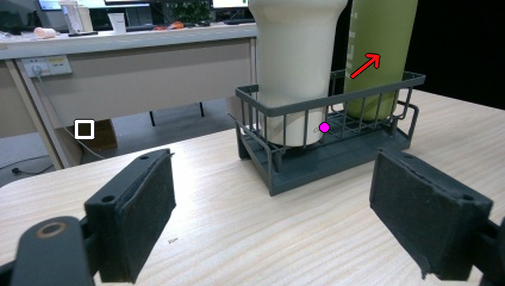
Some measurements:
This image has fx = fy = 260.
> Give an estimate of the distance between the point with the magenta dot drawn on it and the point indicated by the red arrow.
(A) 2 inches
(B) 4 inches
B
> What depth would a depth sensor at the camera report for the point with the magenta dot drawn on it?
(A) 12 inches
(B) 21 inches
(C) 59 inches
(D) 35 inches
A
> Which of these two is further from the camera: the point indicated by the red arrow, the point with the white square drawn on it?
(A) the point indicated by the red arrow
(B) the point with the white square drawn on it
B
